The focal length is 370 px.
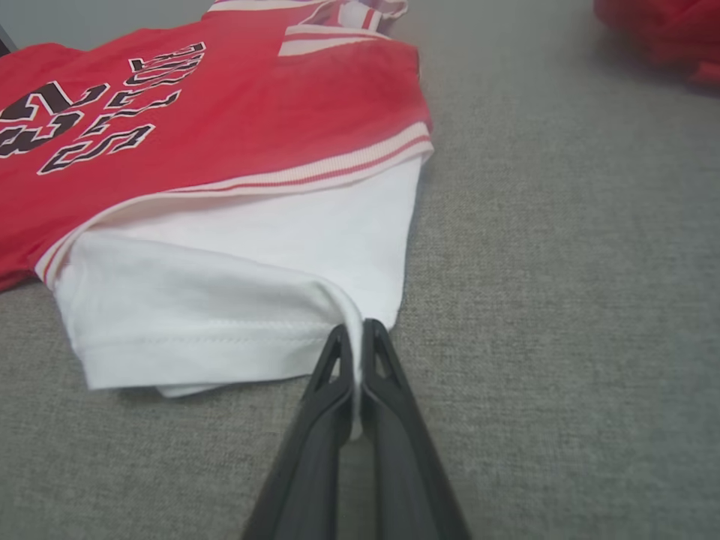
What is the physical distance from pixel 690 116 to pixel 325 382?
0.566ft

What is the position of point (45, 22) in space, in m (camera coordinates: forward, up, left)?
(0.668, 0.451, 0.572)

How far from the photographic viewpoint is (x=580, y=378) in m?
0.096

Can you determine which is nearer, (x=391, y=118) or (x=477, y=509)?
(x=477, y=509)

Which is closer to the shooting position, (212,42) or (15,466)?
(15,466)

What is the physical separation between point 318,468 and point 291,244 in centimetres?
8.3

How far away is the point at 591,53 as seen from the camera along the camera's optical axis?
185 mm

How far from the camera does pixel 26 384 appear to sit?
0.125 m

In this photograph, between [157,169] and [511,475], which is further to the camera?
[157,169]

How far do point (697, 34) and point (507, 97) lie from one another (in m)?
0.072

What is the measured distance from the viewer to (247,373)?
108 millimetres

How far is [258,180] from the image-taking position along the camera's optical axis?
14.8cm

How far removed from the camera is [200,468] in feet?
0.328

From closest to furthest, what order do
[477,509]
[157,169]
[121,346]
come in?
[477,509] → [121,346] → [157,169]

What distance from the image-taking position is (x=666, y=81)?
0.531 feet

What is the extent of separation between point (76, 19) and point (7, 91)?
50.6 centimetres

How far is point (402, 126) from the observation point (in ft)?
0.478

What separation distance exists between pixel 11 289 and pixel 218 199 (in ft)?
0.333

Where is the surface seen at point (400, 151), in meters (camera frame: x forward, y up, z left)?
(0.141, 0.044, -0.015)

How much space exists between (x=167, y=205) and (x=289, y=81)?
8.7cm

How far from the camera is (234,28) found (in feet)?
0.988

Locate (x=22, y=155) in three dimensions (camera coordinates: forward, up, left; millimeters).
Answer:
(222, 71, 207)

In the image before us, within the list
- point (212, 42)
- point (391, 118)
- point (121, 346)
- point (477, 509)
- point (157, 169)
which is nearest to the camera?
point (477, 509)
